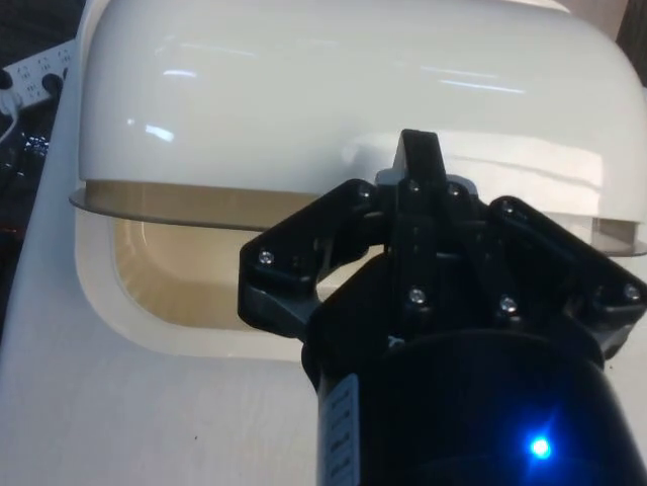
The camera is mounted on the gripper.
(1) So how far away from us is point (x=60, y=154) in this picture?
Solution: Around 52.2 cm.
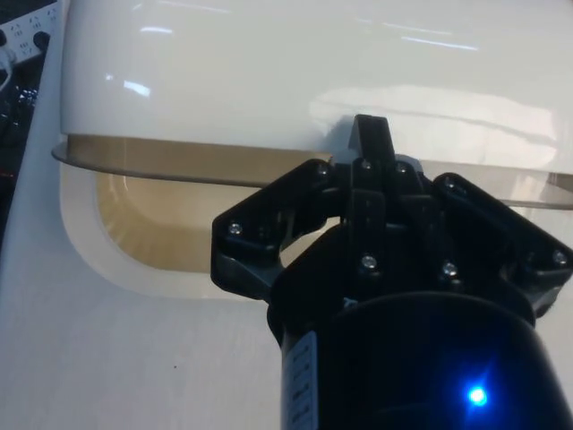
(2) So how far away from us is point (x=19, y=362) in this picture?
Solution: Around 53.3 cm.
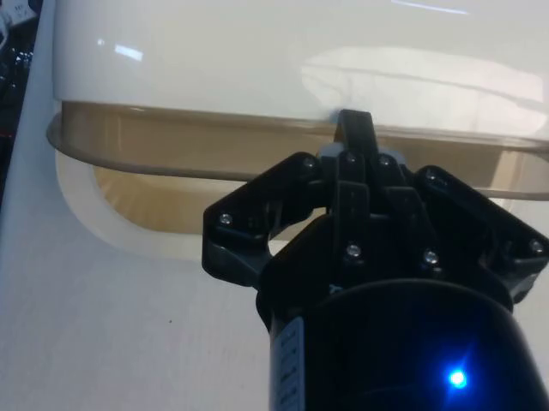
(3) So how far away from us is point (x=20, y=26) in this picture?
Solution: Around 122.6 cm.
